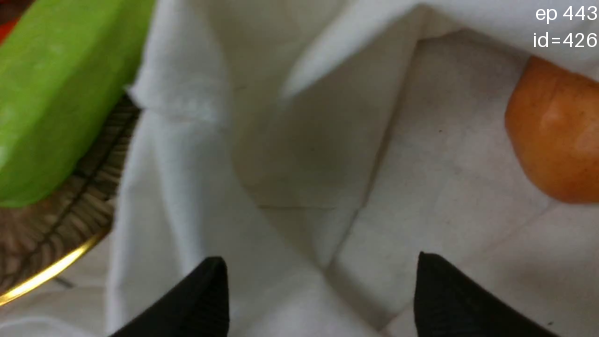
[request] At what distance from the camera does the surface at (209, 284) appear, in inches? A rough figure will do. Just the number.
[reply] 3
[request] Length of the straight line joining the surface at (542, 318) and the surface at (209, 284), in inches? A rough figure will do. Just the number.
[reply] 7
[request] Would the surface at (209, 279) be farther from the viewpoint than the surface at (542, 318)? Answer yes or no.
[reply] no
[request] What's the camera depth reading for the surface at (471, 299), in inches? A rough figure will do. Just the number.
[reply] 3
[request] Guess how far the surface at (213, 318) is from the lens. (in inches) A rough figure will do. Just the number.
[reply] 4
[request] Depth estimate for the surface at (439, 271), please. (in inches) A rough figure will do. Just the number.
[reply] 4
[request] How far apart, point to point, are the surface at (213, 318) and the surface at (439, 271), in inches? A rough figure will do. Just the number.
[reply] 2
